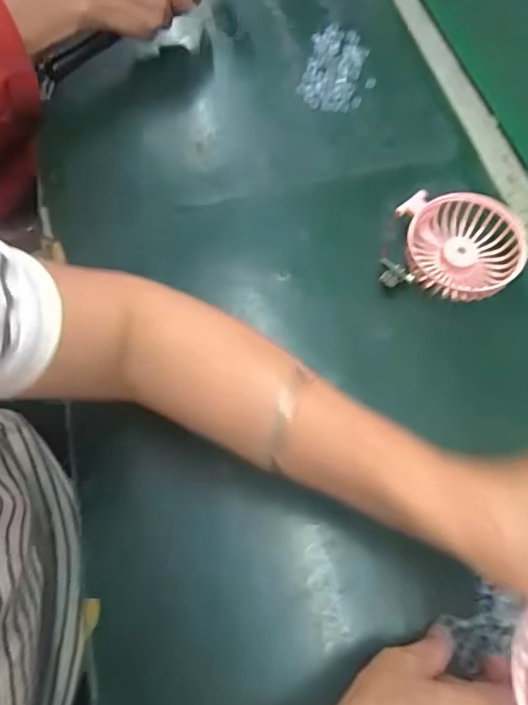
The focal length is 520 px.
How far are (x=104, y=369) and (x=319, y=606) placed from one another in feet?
0.670

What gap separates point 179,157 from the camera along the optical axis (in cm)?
50.9

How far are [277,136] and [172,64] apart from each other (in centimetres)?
17.5

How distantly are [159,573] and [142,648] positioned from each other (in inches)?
1.73

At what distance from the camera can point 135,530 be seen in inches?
14.54

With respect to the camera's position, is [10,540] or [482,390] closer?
[10,540]

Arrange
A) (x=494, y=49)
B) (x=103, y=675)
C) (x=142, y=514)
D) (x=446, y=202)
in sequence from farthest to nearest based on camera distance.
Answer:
1. (x=494, y=49)
2. (x=446, y=202)
3. (x=142, y=514)
4. (x=103, y=675)

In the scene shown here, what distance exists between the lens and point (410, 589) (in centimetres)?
34.6

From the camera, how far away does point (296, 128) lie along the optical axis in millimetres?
511

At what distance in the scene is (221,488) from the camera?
0.383 metres

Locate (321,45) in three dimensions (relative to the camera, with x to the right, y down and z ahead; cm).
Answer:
(6.2, -33.2, 55.4)

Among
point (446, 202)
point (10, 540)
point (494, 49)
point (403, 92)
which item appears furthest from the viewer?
point (494, 49)

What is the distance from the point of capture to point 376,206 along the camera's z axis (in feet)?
1.524

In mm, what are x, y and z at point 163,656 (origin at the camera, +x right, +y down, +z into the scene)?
(-63, 190, 332)

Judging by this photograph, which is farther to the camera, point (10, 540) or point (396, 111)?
point (396, 111)

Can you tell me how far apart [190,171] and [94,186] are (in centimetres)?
9.2

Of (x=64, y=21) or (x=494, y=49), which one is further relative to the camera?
(x=494, y=49)

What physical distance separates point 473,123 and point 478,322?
0.764 feet

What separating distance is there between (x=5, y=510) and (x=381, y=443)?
8.09 inches

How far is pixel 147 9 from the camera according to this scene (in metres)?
0.507

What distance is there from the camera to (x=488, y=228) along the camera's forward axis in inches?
16.94

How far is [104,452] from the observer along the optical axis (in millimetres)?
386

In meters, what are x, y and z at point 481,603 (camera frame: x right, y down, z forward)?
(0.137, 0.158, 0.337)
